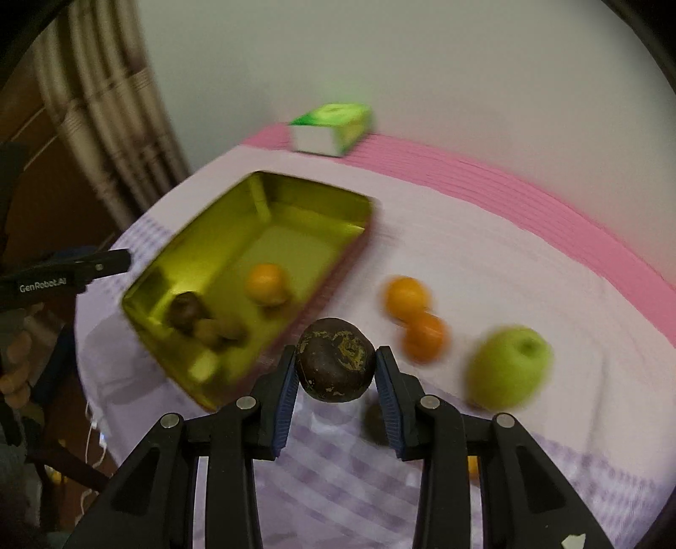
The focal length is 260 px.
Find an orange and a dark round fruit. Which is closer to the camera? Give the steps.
Orange: at (407, 296), depth ≈ 19.9 cm
Dark round fruit: at (334, 355), depth ≈ 10.2 cm
Compare the depths: 10.2 < 19.9
Answer: dark round fruit
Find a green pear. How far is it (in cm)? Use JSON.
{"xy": [508, 368], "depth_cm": 13.0}
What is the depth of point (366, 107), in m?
0.403
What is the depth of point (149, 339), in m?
0.199
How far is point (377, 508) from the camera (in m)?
0.132
